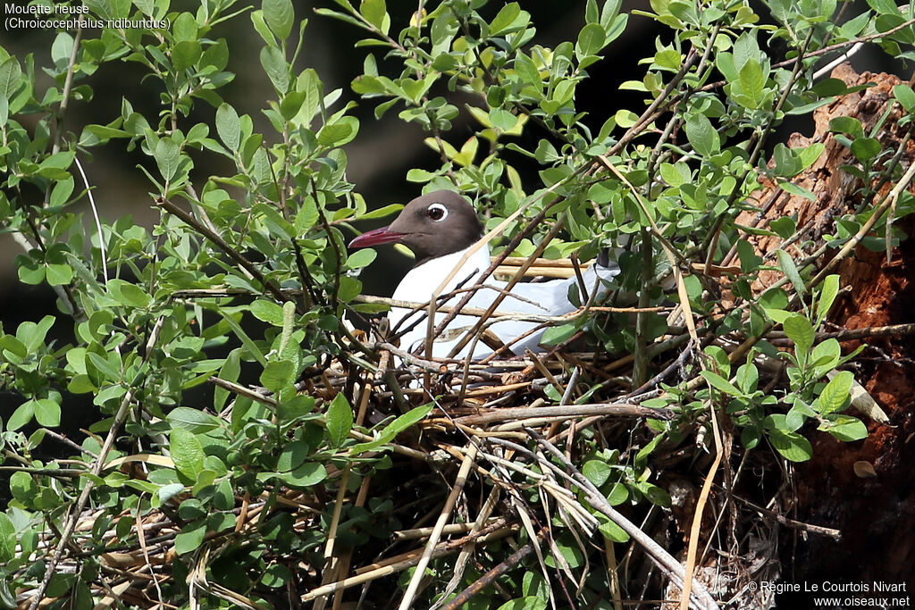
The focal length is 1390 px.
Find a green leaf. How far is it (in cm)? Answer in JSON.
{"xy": [394, 428], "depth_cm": 72.3}
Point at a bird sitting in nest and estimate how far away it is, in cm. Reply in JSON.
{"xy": [437, 262], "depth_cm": 106.6}
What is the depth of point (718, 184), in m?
0.771
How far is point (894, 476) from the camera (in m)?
0.868
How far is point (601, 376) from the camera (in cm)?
84.2
